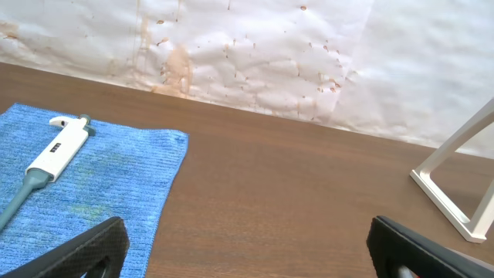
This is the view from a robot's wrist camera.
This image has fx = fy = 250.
Are my finger tips less than 100 millimetres off from the blue cloth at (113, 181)? (yes/no) -> No
